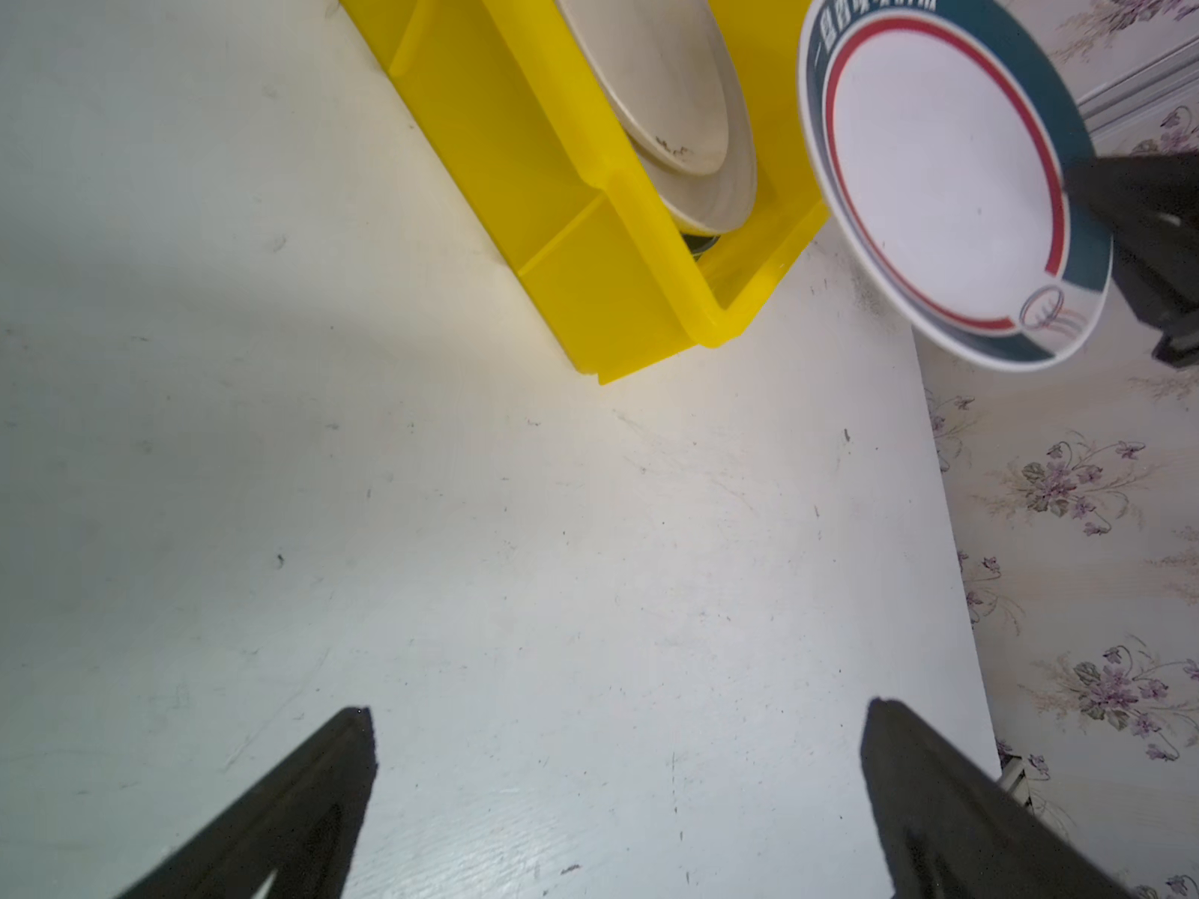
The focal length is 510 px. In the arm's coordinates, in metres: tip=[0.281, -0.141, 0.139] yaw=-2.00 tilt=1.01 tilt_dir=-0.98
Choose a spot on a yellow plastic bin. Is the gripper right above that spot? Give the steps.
Yellow plastic bin: pixel (485, 67)
Going straight down, the gripper lands at: (393, 687)
Error right in the picture ≈ -0.015 m, ignoring height (the point only appears right of the landing spot because of the viewpoint)
Error up in the picture ≈ 0.214 m
Picture right, in the arm's axes = (cos(yaw), sin(yaw)) = (cos(-2.00), sin(-2.00)) = (-0.416, -0.909)
Picture up, in the arm's axes = (-sin(yaw), cos(yaw)) = (0.909, -0.416)
Move = error right × picture right + error up × picture up = -0.015 × (-0.416, -0.909) + 0.214 × (0.909, -0.416) = (0.201, -0.075) m
Goal = tip + move = (0.281, -0.141) + (0.201, -0.075) = (0.482, -0.216) m
Length of the move = √(0.201² + (-0.075)²) = 0.215 m
Lined up (within 0.02 m)? 0.215 ≥ 0.02, so no
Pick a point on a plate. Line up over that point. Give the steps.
Plate: pixel (945, 132)
Going straight down, the gripper lands at: (393, 687)
Error right in the picture ≈ 0.158 m
Error up in the picture ≈ 0.216 m
Picture right, in the arm's axes = (cos(yaw), sin(yaw)) = (cos(-2.00), sin(-2.00)) = (-0.416, -0.909)
Picture up, in the arm's axes = (-sin(yaw), cos(yaw)) = (0.909, -0.416)
Move = error right × picture right + error up × picture up = 0.158 × (-0.416, -0.909) + 0.216 × (0.909, -0.416) = (0.131, -0.233) m
Goal = tip + move = (0.281, -0.141) + (0.131, -0.233) = (0.412, -0.374) m
Length of the move = √(0.131² + (-0.233)²) = 0.267 m
Already lined up (within 0.02 m)? 0.267 ≥ 0.02, so no
